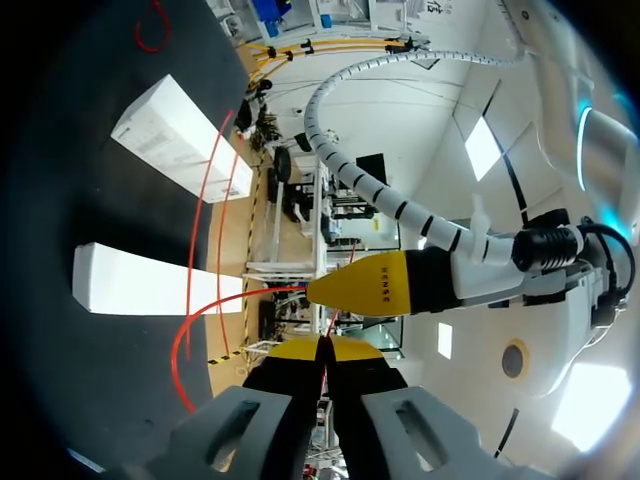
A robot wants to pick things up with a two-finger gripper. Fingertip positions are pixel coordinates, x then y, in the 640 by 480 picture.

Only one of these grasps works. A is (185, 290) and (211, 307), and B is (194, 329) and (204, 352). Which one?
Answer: A

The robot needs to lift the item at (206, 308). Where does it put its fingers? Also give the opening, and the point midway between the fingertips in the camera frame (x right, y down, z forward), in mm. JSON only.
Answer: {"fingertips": [[187, 305], [205, 314]], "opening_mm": 36, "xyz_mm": [-156, 80, 213]}

